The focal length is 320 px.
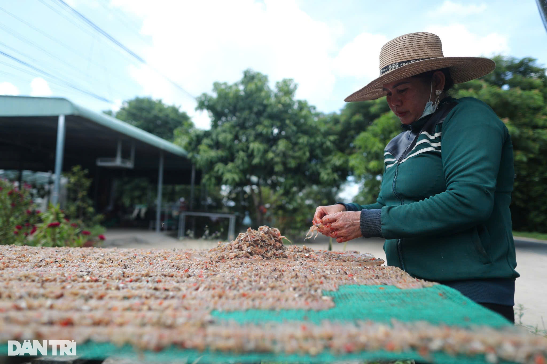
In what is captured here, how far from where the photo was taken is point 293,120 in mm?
9711

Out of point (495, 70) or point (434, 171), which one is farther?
point (495, 70)

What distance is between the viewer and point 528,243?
33.3 ft

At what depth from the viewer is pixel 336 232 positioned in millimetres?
1472

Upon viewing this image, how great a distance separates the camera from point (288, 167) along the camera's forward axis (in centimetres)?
964

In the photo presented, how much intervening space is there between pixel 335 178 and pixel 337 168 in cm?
79

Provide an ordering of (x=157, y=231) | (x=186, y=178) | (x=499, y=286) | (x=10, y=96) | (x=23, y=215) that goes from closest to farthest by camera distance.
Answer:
(x=499, y=286) → (x=23, y=215) → (x=10, y=96) → (x=157, y=231) → (x=186, y=178)

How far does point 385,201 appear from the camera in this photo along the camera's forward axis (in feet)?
5.51

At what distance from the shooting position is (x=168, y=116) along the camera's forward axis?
25.1 m

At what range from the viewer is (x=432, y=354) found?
72 centimetres

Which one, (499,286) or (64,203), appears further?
(64,203)

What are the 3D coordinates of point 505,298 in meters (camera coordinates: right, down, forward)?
(0.89, 0.45, 1.25)

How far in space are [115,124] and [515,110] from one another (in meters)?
9.66

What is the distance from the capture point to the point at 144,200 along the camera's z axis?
1029 inches

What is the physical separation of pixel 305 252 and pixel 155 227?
1399cm

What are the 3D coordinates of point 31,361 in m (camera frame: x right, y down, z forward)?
(-1.06, 0.79, 1.42)

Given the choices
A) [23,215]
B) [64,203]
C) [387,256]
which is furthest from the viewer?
[64,203]

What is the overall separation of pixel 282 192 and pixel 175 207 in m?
7.59

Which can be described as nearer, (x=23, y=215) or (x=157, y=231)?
(x=23, y=215)

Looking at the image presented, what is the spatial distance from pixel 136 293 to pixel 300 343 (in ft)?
1.92

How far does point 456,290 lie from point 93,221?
31.4ft

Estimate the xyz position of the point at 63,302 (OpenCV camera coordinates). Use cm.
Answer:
(-60, 34, 93)

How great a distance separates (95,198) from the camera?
1504cm
